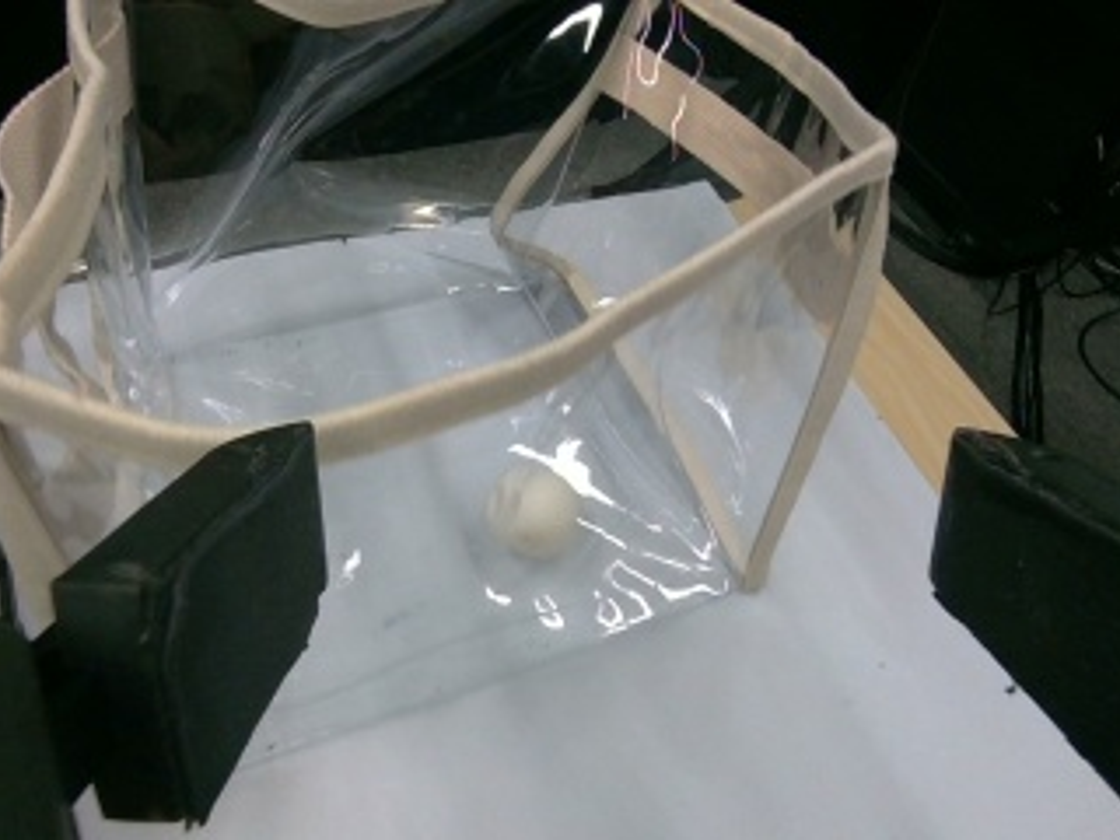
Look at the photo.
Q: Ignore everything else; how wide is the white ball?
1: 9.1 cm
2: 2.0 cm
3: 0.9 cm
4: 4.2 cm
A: 4
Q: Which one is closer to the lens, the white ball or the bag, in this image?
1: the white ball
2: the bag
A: 1
